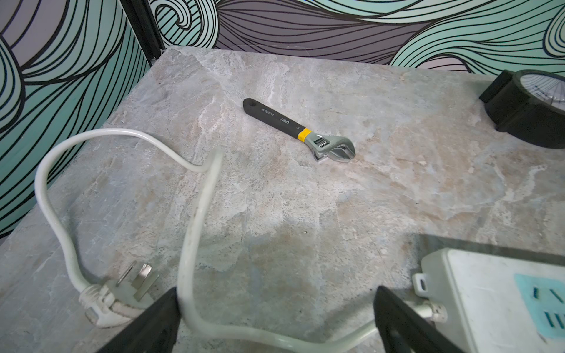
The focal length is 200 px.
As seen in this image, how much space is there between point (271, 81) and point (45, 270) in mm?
312

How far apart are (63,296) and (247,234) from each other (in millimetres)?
140

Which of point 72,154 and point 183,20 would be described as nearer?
point 72,154

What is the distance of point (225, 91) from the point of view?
29.0 cm

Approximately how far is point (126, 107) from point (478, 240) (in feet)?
1.373

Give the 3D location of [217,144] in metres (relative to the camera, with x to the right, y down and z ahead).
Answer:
(-0.072, -0.041, 0.233)

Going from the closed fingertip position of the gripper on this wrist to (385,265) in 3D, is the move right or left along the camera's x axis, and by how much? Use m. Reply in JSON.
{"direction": "right", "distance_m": 0.091}

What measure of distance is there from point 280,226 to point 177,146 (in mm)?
149

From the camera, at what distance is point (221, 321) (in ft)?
0.464

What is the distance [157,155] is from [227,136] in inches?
3.10

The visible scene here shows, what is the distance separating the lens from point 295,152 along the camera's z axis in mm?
232

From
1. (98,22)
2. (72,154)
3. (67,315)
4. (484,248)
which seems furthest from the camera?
(98,22)

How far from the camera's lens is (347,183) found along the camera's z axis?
210mm

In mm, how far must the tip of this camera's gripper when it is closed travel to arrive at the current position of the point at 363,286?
97

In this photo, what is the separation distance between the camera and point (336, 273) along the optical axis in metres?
0.162

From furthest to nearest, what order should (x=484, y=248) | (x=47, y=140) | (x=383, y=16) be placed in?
(x=383, y=16) → (x=47, y=140) → (x=484, y=248)

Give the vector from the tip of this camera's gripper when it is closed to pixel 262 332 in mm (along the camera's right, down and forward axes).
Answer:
(-10, 47, 44)

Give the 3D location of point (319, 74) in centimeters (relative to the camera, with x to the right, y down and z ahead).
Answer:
(6.8, -16.5, 32.5)

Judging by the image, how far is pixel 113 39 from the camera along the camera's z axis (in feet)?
1.014

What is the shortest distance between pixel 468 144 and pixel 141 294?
37.0 cm

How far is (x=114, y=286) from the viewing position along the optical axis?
5.09 inches

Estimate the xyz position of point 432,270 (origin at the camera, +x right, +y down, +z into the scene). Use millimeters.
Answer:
(118, 63, 151)

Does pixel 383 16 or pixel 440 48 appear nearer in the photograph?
pixel 383 16

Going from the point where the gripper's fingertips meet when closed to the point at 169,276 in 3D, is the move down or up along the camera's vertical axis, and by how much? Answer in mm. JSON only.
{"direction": "down", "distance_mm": 19}

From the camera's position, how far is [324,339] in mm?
138

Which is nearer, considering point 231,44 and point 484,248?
point 484,248

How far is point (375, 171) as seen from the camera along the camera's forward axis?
0.722 feet
